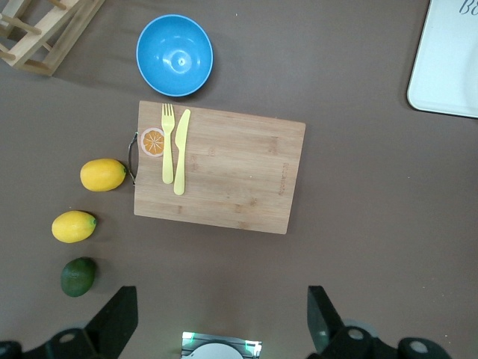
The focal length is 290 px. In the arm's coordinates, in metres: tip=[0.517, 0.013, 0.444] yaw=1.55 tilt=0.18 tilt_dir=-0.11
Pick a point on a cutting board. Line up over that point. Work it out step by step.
Cutting board: at (243, 157)
Where the gripper would land: (239, 156)
Offset right in the image: about 0.007 m
Offset up in the image: about -0.003 m
Image right, in the arm's axes = (cos(yaw), sin(yaw)) = (cos(1.55), sin(1.55)) = (0.021, 1.000)
Image up, in the arm's axes = (-sin(yaw), cos(yaw)) = (-1.000, 0.021)
Move = offset right * image right + offset up * image up = 0.007 * (0.021, 1.000) + (-0.003) * (-1.000, 0.021) = (0.003, 0.007) m
Target = tip + move = (0.517, 0.013) + (0.003, 0.007) = (0.520, 0.020) m
Distance to move = sqrt(0.003^2 + 0.007^2) = 0.008 m
Already lined up (within 0.02 m)? 0.008 < 0.02, so yes
